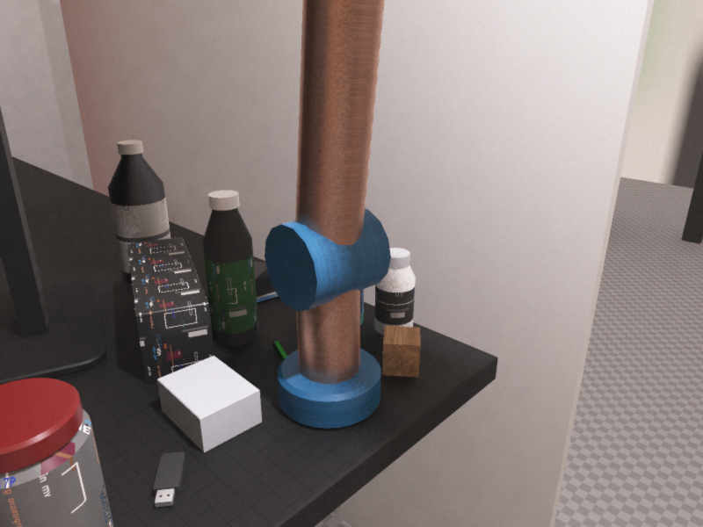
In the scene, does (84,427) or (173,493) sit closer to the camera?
(84,427)

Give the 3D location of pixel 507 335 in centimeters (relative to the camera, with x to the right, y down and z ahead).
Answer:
(23.8, 11.1, 84.9)

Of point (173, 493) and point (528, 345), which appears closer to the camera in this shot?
point (173, 493)

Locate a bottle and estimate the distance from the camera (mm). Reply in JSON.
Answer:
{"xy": [136, 202], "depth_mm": 707}

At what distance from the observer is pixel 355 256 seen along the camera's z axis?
436 millimetres

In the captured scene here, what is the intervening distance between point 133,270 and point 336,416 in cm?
29.0

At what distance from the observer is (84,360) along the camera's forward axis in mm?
557

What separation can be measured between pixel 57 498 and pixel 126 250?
48.7 cm

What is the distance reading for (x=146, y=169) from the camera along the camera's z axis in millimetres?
715

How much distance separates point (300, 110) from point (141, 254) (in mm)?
340

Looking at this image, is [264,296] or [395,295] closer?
[395,295]

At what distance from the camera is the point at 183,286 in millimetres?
566

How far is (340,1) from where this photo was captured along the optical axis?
349 millimetres

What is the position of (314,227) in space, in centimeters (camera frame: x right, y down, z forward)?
(-2.8, -2.8, 42.3)

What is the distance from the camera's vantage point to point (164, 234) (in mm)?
746

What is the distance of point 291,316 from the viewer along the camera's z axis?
0.666 meters

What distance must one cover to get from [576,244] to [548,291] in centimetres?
8.2

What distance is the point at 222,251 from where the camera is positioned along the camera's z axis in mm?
562
